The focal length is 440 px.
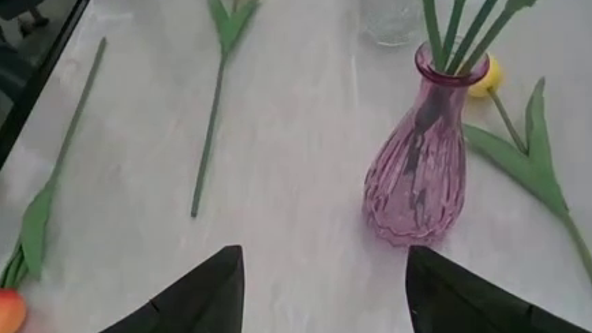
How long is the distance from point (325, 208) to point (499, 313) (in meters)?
0.265

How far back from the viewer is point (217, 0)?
0.488 meters

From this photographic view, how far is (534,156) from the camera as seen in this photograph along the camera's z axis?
341mm

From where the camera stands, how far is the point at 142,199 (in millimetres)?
346

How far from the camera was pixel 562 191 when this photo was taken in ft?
1.084

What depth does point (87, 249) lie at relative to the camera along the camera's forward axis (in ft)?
1.052

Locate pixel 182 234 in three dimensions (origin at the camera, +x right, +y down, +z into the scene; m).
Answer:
(-0.085, 0.051, 0.326)

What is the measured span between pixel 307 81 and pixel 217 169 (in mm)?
124

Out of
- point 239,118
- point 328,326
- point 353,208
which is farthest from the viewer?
point 239,118

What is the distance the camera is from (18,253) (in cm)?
31.2

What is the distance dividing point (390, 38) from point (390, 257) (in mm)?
224

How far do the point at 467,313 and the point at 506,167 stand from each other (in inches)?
11.78

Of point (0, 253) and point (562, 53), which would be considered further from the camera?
point (562, 53)

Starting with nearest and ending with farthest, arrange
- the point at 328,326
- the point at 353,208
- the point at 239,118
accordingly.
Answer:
the point at 328,326
the point at 353,208
the point at 239,118

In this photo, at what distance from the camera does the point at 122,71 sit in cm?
43.7

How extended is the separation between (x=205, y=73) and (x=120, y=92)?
8.2 centimetres

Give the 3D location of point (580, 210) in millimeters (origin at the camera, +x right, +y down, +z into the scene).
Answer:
(205, 32, 320)

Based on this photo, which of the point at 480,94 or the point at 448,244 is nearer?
the point at 448,244

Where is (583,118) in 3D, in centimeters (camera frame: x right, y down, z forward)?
(23.8, -4.0, 37.2)

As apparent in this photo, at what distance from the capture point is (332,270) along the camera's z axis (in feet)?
0.995

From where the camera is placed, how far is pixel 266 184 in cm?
34.9

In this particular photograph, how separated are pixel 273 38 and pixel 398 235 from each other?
0.252 meters
